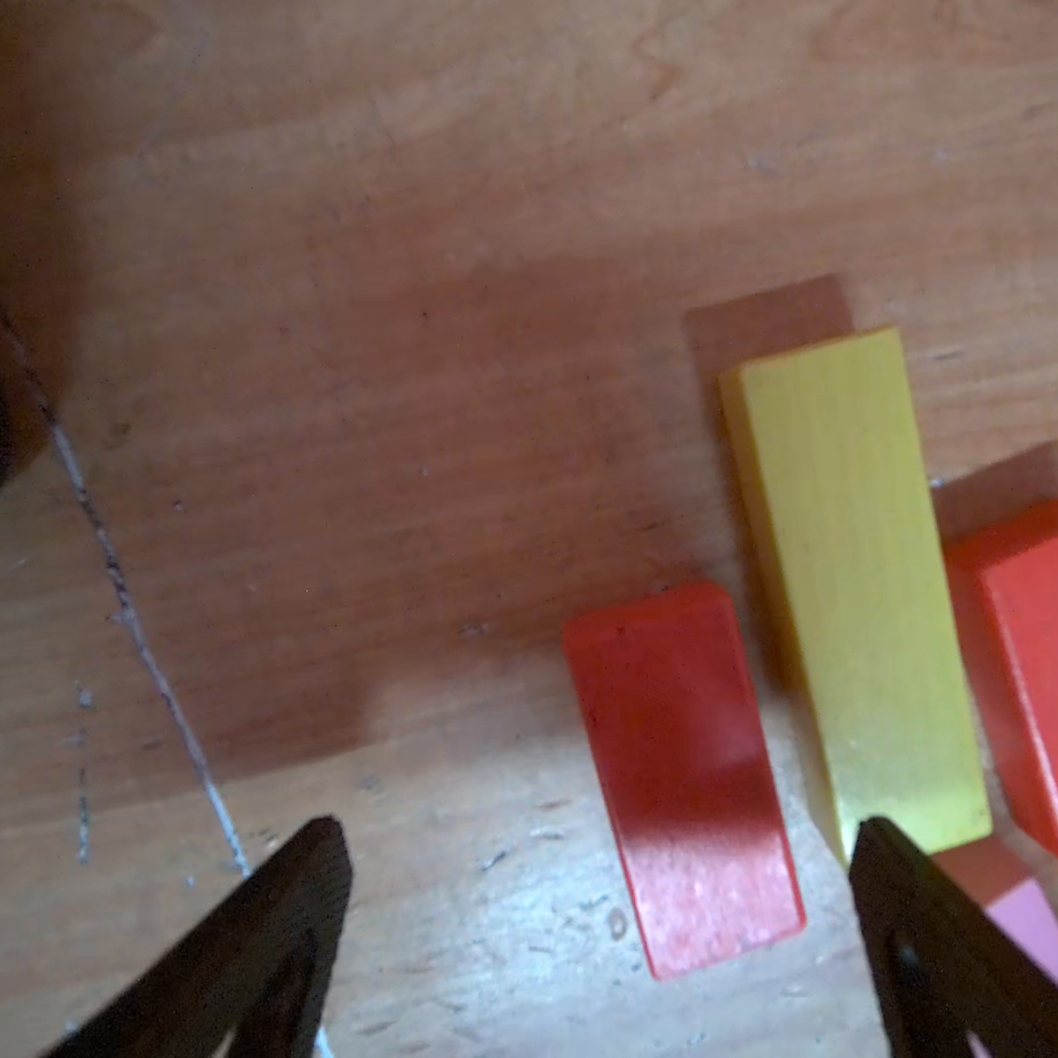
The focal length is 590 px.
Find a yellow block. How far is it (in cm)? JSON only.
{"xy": [819, 406], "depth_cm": 9.7}
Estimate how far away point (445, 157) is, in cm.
10.3
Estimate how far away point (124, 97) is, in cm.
9.9
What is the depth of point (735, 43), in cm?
10.5
